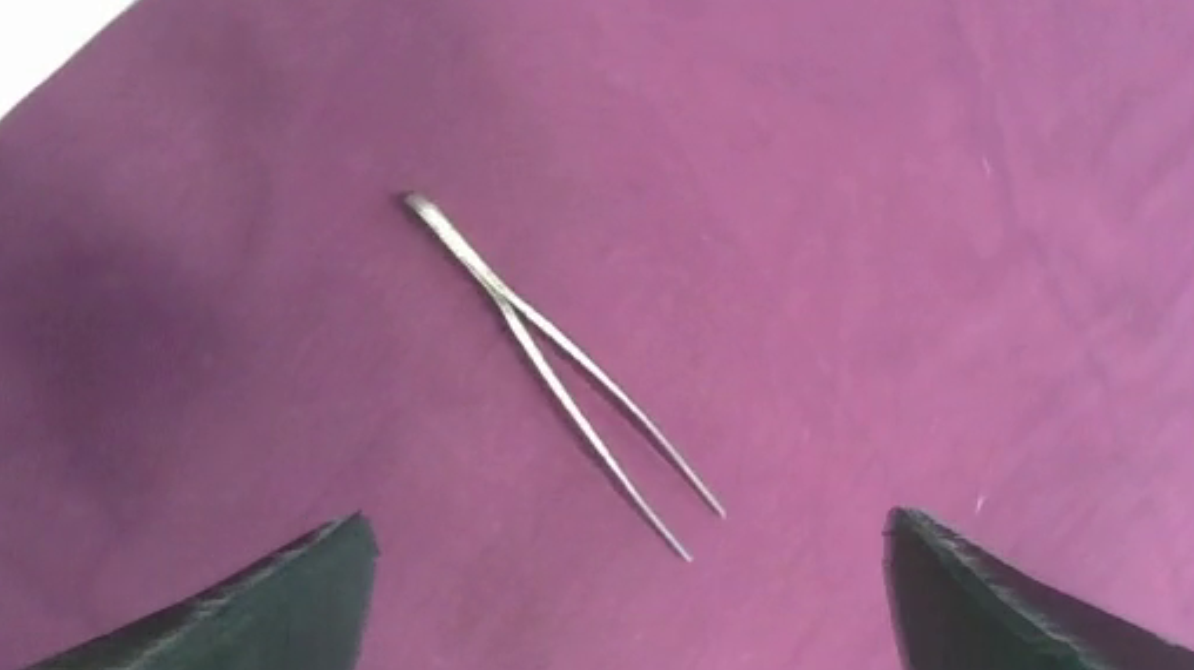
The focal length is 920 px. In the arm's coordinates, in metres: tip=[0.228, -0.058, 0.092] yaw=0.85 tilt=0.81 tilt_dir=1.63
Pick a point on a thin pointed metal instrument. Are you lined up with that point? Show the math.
Thin pointed metal instrument: pixel (520, 316)
Going straight down, the gripper lands at: (427, 394)
Error right in the picture ≈ 0.025 m
Error up in the picture ≈ 0.015 m
Picture right, in the arm's axes = (cos(yaw), sin(yaw)) = (cos(0.85), sin(0.85)) = (0.660, 0.751)
Picture up, in the arm's axes = (-sin(yaw), cos(yaw)) = (-0.751, 0.660)
Move = error right · picture right + error up · picture up = 0.025 · (0.660, 0.751) + 0.015 · (-0.751, 0.660) = (0.005, 0.029) m
New position = tip + move = (0.228, -0.058) + (0.005, 0.029) = (0.233, -0.029) m
Length of the move = √(0.005² + 0.029²) = 0.029 m
Lined up (within 0.02 m)? 0.029 ≥ 0.02, so no
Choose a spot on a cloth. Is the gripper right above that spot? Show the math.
Cloth: pixel (934, 144)
Going straight down, the gripper lands at: (427, 394)
Error right in the picture ≈ 0.178 m
Error up in the picture ≈ 0.051 m
Picture right, in the arm's axes = (cos(yaw), sin(yaw)) = (cos(0.85), sin(0.85)) = (0.660, 0.751)
Picture up, in the arm's axes = (-sin(yaw), cos(yaw)) = (-0.751, 0.660)
Move = error right · picture right + error up · picture up = 0.178 · (0.660, 0.751) + 0.051 · (-0.751, 0.660) = (0.079, 0.167) m
New position = tip + move = (0.228, -0.058) + (0.079, 0.167) = (0.307, 0.109) m
Length of the move = √(0.079² + 0.167²) = 0.185 m
Lined up (within 0.02 m)? 0.185 ≥ 0.02, so no
